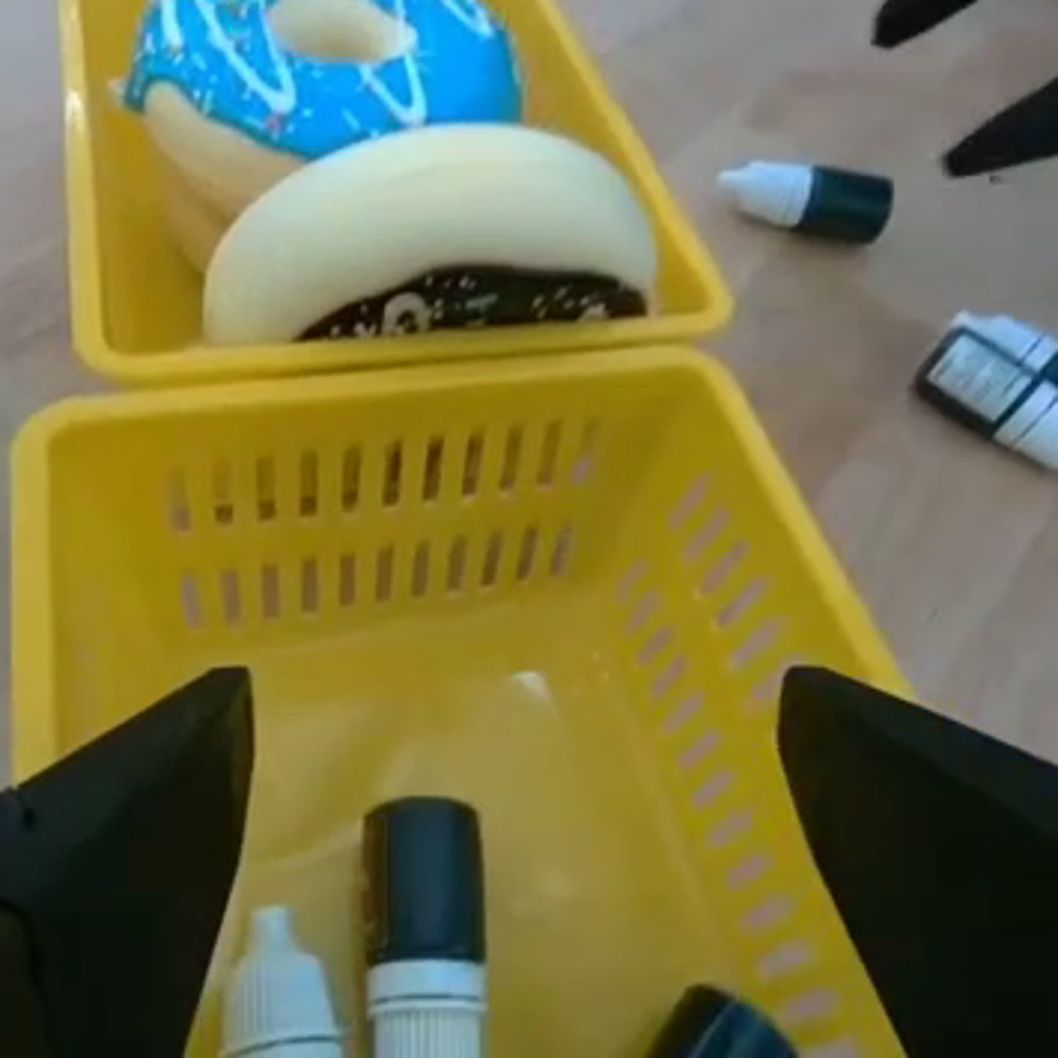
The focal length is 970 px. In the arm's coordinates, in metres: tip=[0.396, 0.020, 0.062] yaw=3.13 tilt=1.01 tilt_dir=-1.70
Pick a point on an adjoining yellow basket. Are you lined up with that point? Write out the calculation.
Adjoining yellow basket: pixel (499, 561)
Going straight down, the gripper lands at: (433, 847)
Gap right in the picture ≈ 0.013 m
Gap up in the picture ≈ 0.056 m
Picture right, in the arm's axes = (cos(yaw), sin(yaw)) = (cos(3.13), sin(3.13)) = (-1.000, 0.012)
Picture up, in the arm's axes = (-sin(yaw), cos(yaw)) = (-0.012, -1.000)
Move = gap right × picture right + gap up × picture up = 0.013 × (-1.000, 0.012) + 0.056 × (-0.012, -1.000) = (-0.014, -0.056) m
New position = tip + move = (0.396, 0.020) + (-0.014, -0.056) = (0.382, -0.036) m
Distance to move = √((-0.014)² + (-0.056)²) = 0.058 m
Lined up (within 0.02 m)? 0.058 ≥ 0.02, so no
